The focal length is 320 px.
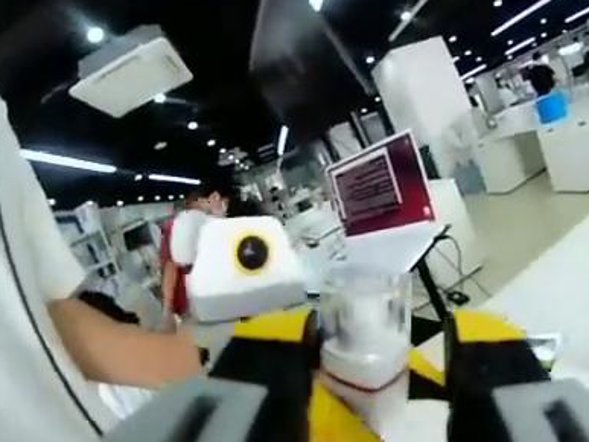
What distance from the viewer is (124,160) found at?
4889 mm

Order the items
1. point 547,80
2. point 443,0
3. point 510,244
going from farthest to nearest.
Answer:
point 547,80 > point 443,0 > point 510,244

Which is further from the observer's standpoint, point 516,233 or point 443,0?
point 443,0

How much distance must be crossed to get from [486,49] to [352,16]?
3048mm

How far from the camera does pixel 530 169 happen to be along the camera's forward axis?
313.1 centimetres

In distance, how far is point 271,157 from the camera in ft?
17.47

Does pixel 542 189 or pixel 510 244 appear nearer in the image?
pixel 510 244

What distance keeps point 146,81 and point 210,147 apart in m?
3.10

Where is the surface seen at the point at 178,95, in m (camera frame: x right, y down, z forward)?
(-1.548, -1.489, 3.659)

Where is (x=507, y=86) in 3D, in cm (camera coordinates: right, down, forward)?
(360.3, -227.5, 421.5)

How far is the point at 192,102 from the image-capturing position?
13.114 feet

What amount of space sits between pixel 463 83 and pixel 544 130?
7.558 ft

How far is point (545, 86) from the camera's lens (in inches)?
135.21

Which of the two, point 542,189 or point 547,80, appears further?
point 547,80

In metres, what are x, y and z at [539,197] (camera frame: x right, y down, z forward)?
(2.500, -0.160, 2.585)

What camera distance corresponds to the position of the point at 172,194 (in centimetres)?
619.0

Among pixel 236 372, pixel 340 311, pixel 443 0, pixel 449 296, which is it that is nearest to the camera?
pixel 236 372

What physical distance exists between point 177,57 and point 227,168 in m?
3.32

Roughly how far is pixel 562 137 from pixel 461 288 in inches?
67.75

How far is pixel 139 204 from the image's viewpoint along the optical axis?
5.81 m

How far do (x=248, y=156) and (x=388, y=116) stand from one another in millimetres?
2513

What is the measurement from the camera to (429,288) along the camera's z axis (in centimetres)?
90.8

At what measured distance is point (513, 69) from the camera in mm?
4029
